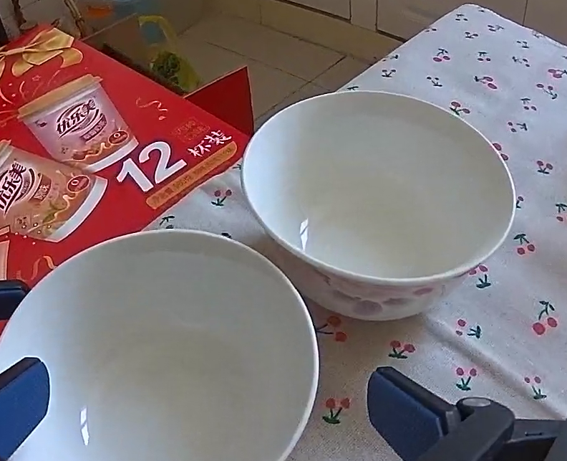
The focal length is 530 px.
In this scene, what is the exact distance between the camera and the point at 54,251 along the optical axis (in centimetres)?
29.5

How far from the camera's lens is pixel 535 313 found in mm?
227

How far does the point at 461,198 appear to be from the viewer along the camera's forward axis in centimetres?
22.9

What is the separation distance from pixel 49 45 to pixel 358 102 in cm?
35.7

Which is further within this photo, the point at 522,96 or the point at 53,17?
the point at 53,17

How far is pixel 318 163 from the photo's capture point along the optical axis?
0.249 metres

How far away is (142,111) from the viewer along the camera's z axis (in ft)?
1.246

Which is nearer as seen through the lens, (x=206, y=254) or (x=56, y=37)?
(x=206, y=254)

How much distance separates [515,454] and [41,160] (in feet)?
1.169

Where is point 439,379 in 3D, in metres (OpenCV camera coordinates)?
(0.066, 0.060, 0.208)

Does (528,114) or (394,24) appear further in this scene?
(394,24)

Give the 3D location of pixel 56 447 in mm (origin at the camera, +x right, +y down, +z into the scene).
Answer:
(-76, 75, 160)

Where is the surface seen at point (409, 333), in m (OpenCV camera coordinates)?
(0.055, 0.043, 0.223)

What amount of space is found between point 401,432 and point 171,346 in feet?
0.369

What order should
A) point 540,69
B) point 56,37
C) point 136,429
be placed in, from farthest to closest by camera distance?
point 56,37, point 540,69, point 136,429

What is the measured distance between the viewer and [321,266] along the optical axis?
17.8cm

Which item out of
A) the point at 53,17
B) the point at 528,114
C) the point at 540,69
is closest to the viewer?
the point at 528,114

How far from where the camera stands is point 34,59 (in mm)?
444

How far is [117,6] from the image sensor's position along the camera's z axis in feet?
4.278

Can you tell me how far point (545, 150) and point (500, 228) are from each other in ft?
0.458

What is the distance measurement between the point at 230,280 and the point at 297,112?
90 millimetres

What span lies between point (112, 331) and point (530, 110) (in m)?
0.290

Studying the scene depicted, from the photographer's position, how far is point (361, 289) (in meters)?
0.185
